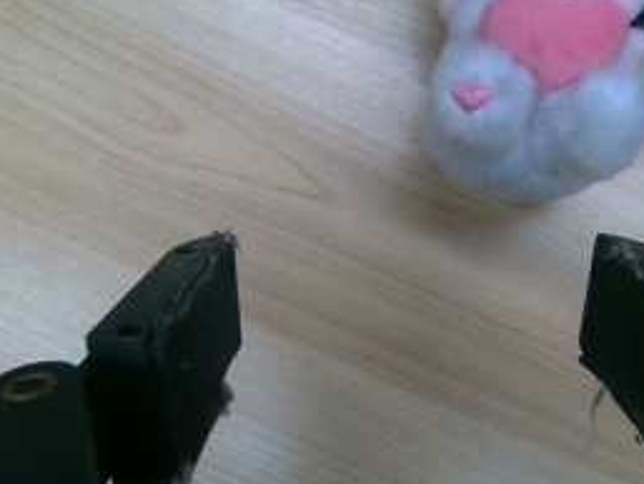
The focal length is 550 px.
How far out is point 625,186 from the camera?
15.6 cm

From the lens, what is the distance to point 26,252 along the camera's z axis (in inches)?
6.50

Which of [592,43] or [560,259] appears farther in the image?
[560,259]

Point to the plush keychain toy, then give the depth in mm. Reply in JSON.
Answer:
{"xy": [552, 73], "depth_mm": 111}

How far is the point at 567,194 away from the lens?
0.132 metres

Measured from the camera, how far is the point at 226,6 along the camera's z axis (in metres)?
0.171

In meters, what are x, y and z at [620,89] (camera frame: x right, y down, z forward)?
(0.060, -0.031, 0.105)

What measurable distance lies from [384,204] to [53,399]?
11.1 cm

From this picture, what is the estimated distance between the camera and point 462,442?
5.89 inches

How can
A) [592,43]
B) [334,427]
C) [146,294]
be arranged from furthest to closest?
[334,427] > [592,43] > [146,294]

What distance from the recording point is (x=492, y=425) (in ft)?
0.491

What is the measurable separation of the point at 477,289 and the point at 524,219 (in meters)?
0.025

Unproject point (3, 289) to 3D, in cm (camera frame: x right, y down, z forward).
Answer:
(-9.1, 1.4, 16.4)

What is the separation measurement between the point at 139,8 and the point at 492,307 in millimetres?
140

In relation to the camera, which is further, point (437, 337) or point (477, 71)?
point (437, 337)

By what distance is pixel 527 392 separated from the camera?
15.0cm

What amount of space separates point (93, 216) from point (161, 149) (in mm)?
28

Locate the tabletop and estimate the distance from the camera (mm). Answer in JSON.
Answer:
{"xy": [26, 111], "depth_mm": 170}

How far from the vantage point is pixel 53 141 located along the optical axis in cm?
16.9
